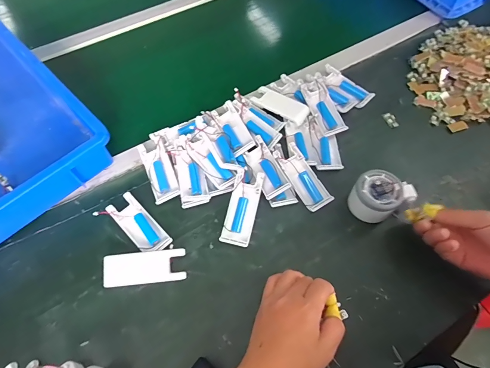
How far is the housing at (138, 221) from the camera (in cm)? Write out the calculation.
Opposite edges: (123, 195), (168, 245)
Physical span ≈ 9.5 cm
Span in the image = √((168 − 123)² + (245 − 195)²) = 67 px
Focal length ≈ 300 px
Depth = focal length × physical span / span in the image = 300 × 9.5 / 67 = 42.5 cm
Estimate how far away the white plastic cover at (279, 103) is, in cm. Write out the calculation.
Opposite edges: (256, 91), (307, 116)
Physical span ≈ 9.7 cm
Span in the image = √((307 − 256)² + (116 − 91)²) = 57 px
Depth = focal length × physical span / span in the image = 300 × 9.7 / 57 = 51.1 cm
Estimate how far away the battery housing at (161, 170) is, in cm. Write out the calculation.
Opposite edges: (149, 140), (169, 199)
Physical span ≈ 9.6 cm
Span in the image = √((169 − 149)² + (199 − 140)²) = 62 px
Depth = focal length × physical span / span in the image = 300 × 9.6 / 62 = 46.5 cm
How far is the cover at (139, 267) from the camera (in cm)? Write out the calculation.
Opposite edges: (102, 281), (186, 273)
Physical span ≈ 11.0 cm
Span in the image = √((186 − 102)² + (281 − 273)²) = 84 px
Depth = focal length × physical span / span in the image = 300 × 11.0 / 84 = 39.3 cm
